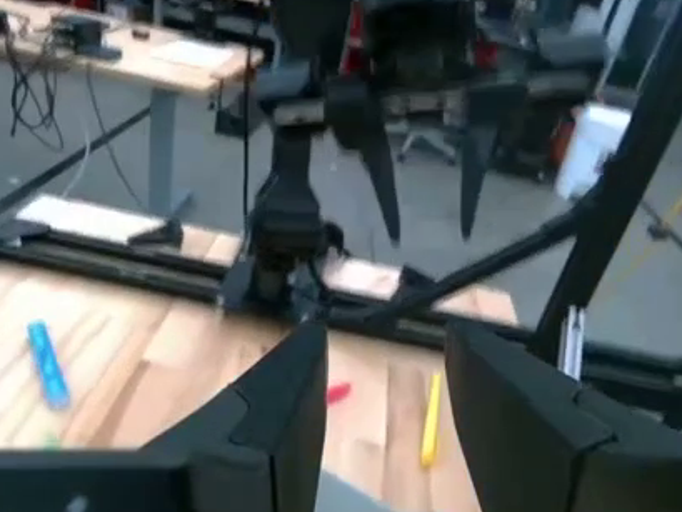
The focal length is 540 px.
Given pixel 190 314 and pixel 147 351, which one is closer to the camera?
pixel 147 351

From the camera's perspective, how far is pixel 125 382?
1.843ft

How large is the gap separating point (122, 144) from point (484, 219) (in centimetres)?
210.4

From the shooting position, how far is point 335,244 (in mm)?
835

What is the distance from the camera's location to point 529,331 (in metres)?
0.74

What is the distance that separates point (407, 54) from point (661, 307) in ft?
9.31

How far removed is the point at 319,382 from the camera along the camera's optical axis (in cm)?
8.6

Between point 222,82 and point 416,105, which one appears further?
point 222,82

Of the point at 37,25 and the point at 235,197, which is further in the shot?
the point at 235,197

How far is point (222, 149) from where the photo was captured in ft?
10.33

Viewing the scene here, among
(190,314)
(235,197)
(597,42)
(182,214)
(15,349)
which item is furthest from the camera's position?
(235,197)

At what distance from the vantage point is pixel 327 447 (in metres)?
0.54

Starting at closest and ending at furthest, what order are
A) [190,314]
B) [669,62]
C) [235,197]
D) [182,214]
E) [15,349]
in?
[669,62]
[15,349]
[190,314]
[182,214]
[235,197]

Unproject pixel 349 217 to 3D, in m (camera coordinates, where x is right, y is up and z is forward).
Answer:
(0.044, 0.205, 2.884)

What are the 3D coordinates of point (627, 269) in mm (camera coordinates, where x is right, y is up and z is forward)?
(1561, -72, 2925)

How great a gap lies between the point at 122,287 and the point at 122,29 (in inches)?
73.61

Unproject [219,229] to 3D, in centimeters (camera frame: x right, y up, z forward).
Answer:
(-54.3, 11.9, 240.9)

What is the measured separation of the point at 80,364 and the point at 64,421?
0.08m

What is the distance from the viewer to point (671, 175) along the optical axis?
401.6 cm

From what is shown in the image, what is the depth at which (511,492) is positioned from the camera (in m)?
0.08

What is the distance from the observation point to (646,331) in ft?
7.94

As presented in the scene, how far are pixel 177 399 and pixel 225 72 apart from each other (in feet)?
5.25

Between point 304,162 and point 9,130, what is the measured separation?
2.98 meters
